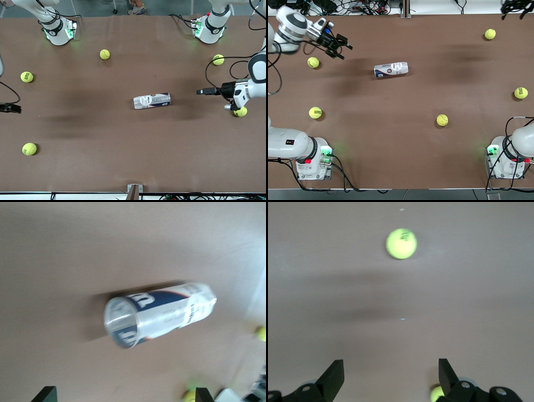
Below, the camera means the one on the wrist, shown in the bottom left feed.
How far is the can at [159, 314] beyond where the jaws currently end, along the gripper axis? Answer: 18 cm
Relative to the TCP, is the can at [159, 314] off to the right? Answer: yes
